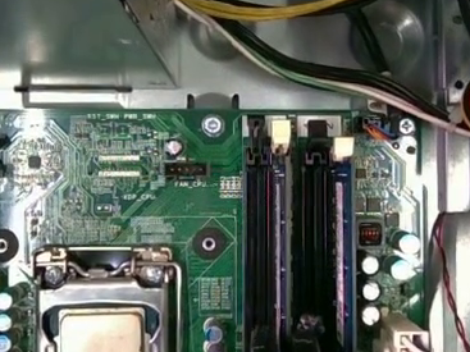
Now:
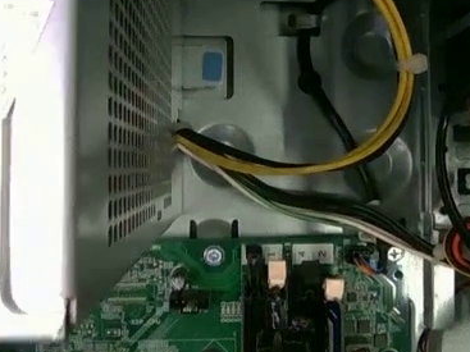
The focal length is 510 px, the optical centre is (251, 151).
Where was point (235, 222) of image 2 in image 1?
[235, 96]
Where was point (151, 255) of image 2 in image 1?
[145, 124]
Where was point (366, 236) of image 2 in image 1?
[377, 105]
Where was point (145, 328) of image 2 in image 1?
[138, 203]
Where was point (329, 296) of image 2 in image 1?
[338, 156]
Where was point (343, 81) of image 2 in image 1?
out of view
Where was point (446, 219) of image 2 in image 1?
[461, 94]
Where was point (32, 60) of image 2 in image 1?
out of view
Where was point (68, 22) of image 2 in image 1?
out of view
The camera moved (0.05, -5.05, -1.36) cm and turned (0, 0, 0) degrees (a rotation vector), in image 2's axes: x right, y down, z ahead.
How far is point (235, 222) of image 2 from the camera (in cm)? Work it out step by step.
In image 1: (235, 96)
Lens distortion: small
Corrected for the turn = (235, 96) rotated by (0, 0, 0) degrees = (235, 96)
Parallax in y = 96 - 222 = -126 px
Pixels from centre = 96 - 151 = -55 px
Depth = (focal length * move down - pixels from centre * move ahead) / parallax = (510 * (-5.05) - (-55) * (-1.36)) / (-126) = (-2575.5 - 74.8) / (-126) = -2650.3 / (-126) = 21.0 cm
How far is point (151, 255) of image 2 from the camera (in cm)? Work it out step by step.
In image 1: (145, 124)
Lens distortion: small
Corrected for the turn = (145, 124) rotated by (0, 0, 0) degrees = (145, 124)
Parallax in y = 124 - 255 = -131 px
Pixels from centre = 124 - 151 = -27 px
Depth = (focal length * move down - pixels from centre * move ahead) / parallax = (510 * (-5.05) - (-27) * (-1.36)) / (-131) = (-2575.5 - 36.72) / (-131) = -2612.22 / (-131) = 19.9 cm
